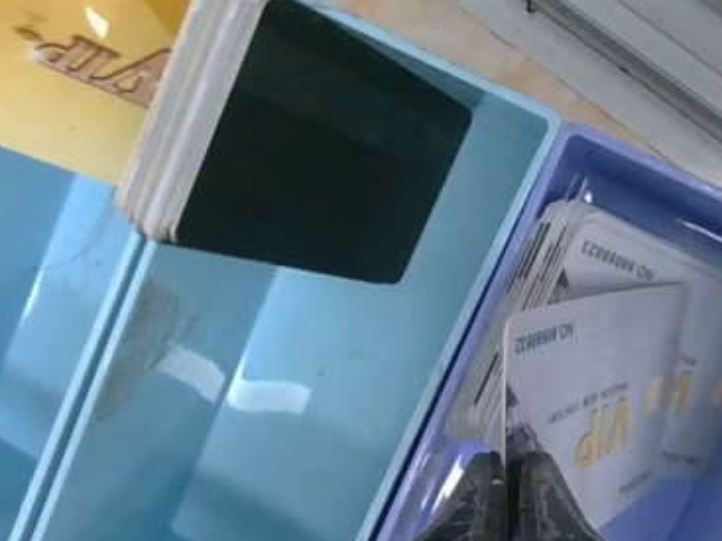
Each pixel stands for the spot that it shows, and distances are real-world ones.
- I'd like to know the distance between pixel (343, 154) and pixel (500, 213).
- 58 millimetres
- Which one is closer to the lens, pixel (138, 508) or pixel (347, 168), in this image?
- Pixel (347, 168)
- How far away from the viewer does pixel (38, 433) sit?
- 297 millimetres
- Please verify whether the lens is less than 100 millimetres from pixel (343, 154). (Y/N)
- N
- Straight-line distance, pixel (347, 168) to pixel (38, 433)?
- 152 millimetres
- From where this photo was taken, how far away is pixel (113, 239)?
- 287 millimetres
- What is the Euclidean distance between pixel (162, 382) and pixel (113, 239)?
- 71 millimetres
